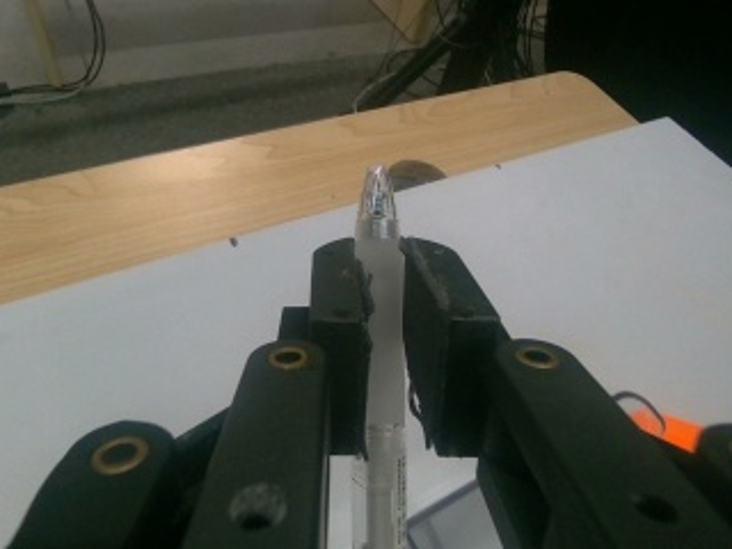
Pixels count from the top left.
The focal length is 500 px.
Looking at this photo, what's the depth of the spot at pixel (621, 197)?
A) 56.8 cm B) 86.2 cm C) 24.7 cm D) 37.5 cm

D)

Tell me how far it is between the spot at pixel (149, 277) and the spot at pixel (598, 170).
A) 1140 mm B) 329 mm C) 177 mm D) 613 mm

B)

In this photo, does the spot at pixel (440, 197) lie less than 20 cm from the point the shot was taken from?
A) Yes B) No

B)

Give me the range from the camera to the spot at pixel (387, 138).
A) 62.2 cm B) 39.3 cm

B)

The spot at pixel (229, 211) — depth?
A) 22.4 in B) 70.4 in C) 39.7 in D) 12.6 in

D)

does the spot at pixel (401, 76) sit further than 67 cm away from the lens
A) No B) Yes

B)

